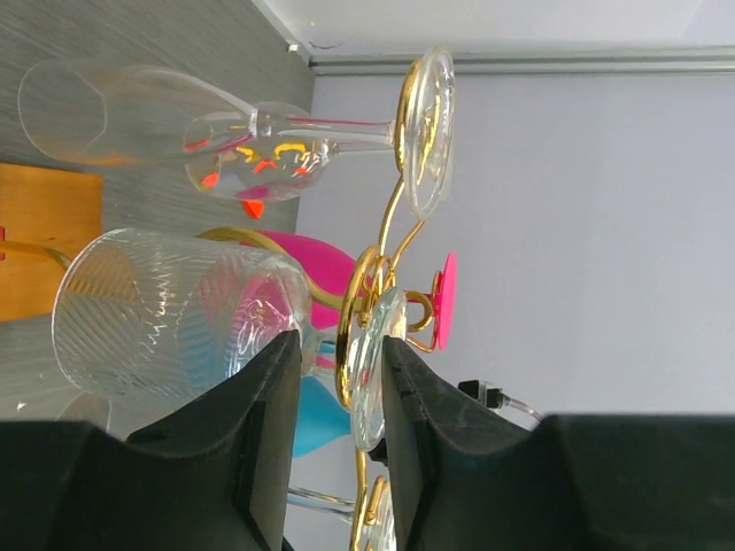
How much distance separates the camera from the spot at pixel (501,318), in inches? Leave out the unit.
33.3
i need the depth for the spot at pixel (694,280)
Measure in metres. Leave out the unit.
0.770
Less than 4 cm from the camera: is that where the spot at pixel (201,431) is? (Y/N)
N
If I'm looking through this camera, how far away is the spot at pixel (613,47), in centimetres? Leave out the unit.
76.9
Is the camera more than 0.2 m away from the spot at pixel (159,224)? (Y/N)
Y
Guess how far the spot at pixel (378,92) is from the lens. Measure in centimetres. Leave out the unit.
91.6
